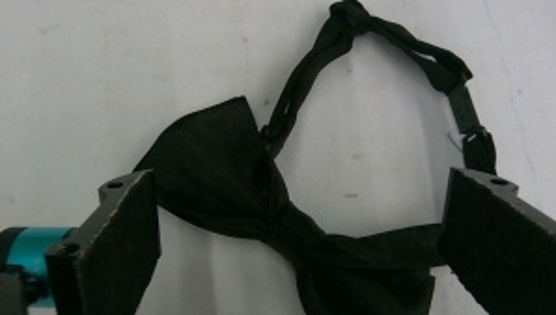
Query: I want to know how far the satin bow located at [301, 243] is from the camera. Round it.
Result: Looks like 0.12 metres.
Query: I want to know how far the surface at [99, 289] is from the camera. Round it.
Result: Looks like 0.07 metres.
Query: I want to know how far the surface at [107, 284] is from the camera. Round it.
Result: Looks like 0.07 metres.
Query: I want to know how far the surface at [508, 293] is from the camera. Round it.
Result: Looks like 0.08 metres.
Query: I want to know how far the surface at [86, 278] is from the camera. Round it.
Result: Looks like 0.06 metres.
Query: I want to know how far the surface at [338, 226] is from the camera. Round it.
Result: Looks like 0.14 metres.
